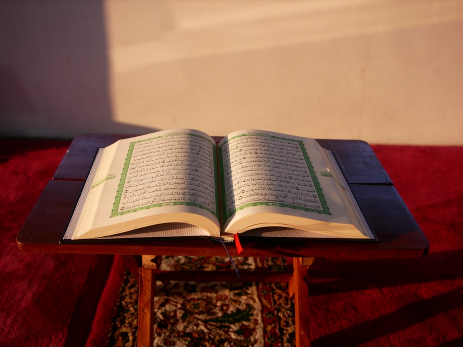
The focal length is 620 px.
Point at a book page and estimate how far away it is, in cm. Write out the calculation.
Position in the image: (158, 181)
Edge pixels: (88, 207), (215, 160)
Size in the image = √((215 - 88)² + (207 - 160)²) = 135 px
True size ≈ 17.5 cm
Distance = focal length × true size / size in the image = 620 × 17.5 / 135 = 80.4 cm
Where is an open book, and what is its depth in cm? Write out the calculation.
Position in the image: (215, 189)
Edge pixels: (84, 189), (350, 191)
Size in the image = √((350 - 84)² + (191 - 189)²) = 266 px
True size ≈ 34.1 cm
Distance = focal length × true size / size in the image = 620 × 34.1 / 266 = 79.5 cm
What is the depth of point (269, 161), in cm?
83.0
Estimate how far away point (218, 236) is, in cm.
75.4
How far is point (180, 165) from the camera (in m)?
0.805
